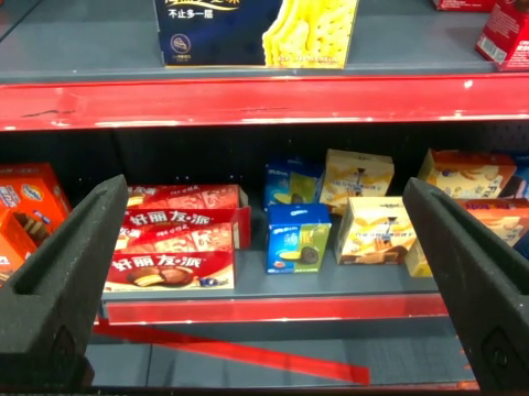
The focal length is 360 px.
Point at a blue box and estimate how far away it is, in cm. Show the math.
Position in the image: (300, 221)
Endpoints: (269, 238), (327, 238)
Apparent span = 327 - 269 = 58 px
Actual span ~ 9.7 cm
Depth = focal length * actual span / apparent span = 360 * 9.7 / 58 = 60.2 cm
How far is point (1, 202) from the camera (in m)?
0.61
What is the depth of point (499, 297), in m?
0.08
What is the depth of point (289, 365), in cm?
90.5
